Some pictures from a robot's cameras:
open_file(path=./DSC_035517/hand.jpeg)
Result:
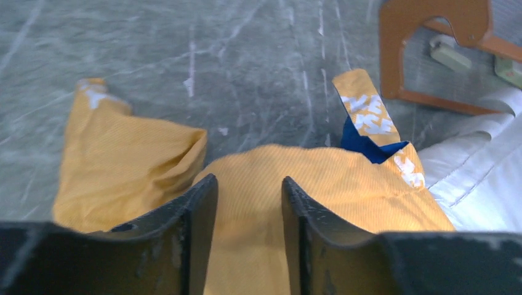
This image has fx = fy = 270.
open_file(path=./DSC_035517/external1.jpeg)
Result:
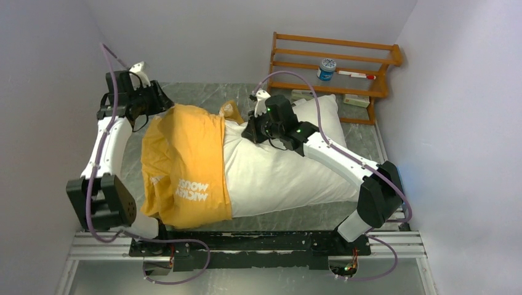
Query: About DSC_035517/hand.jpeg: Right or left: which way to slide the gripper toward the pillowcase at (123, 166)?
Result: Left
